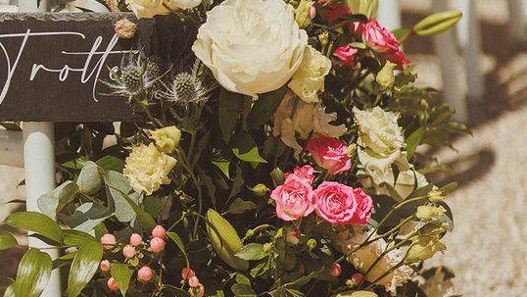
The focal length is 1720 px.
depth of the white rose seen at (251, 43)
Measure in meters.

Approx. 1.55m.

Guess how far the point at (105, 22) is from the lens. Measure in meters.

Approx. 1.62m.

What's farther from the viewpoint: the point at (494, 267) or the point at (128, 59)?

The point at (494, 267).

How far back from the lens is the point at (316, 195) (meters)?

Approx. 1.60m.

